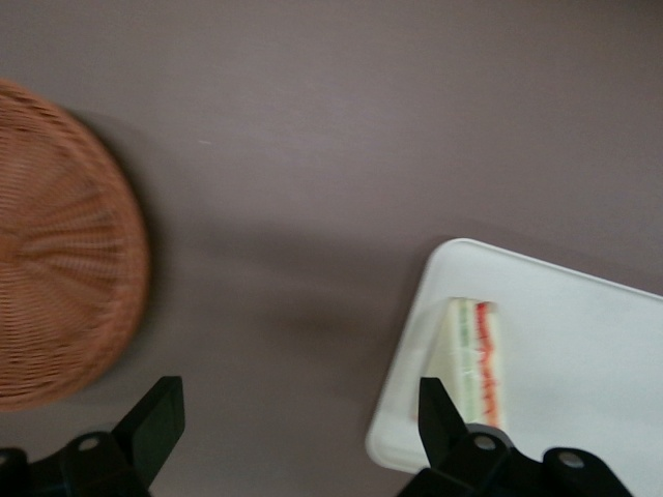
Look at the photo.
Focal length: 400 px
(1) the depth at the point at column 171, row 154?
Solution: 14.9 inches
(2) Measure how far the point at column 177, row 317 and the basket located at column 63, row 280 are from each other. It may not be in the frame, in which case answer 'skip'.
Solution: 4.4 inches
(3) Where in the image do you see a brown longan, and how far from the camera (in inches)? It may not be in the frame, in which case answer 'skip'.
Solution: skip
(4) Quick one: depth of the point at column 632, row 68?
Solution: 15.0 inches
